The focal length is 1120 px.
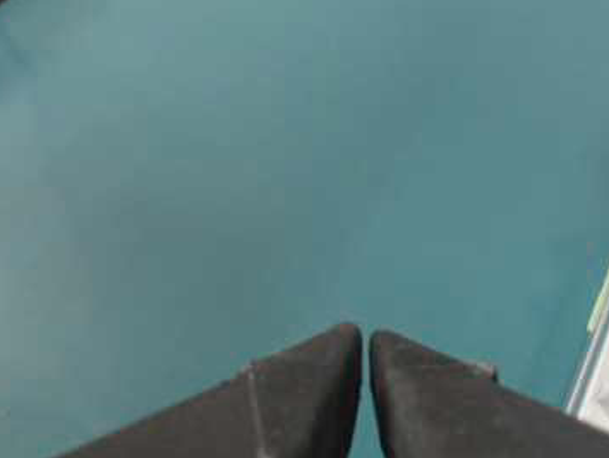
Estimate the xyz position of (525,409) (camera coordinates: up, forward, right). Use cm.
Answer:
(-1.7, 10.4, 2.1)

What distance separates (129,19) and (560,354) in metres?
0.17

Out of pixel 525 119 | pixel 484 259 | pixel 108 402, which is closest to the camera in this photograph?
pixel 108 402

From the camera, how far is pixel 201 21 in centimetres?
35.9

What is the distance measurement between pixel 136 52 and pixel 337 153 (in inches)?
2.72

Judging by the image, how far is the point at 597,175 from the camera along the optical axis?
338mm

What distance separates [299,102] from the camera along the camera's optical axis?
34.1cm

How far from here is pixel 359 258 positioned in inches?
11.87

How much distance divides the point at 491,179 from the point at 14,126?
0.448 feet

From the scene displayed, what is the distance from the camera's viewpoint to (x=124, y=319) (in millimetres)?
277

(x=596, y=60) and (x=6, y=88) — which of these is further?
(x=596, y=60)

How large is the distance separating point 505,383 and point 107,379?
0.324 ft

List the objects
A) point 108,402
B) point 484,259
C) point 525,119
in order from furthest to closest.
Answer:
point 525,119
point 484,259
point 108,402

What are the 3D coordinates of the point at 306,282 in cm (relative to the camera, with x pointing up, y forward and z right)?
(-1.4, 29.3, 0.0)

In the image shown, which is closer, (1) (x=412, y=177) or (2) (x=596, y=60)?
(1) (x=412, y=177)

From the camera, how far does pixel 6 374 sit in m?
0.26

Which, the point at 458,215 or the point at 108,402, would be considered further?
the point at 458,215

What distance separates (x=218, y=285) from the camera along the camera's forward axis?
0.29m

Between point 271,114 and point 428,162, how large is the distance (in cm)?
4.8

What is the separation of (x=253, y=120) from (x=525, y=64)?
0.10m

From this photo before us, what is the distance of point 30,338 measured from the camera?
0.27m

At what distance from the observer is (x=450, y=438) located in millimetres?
96

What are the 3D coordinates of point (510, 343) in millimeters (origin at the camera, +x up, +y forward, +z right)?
(-30, 289, 54)
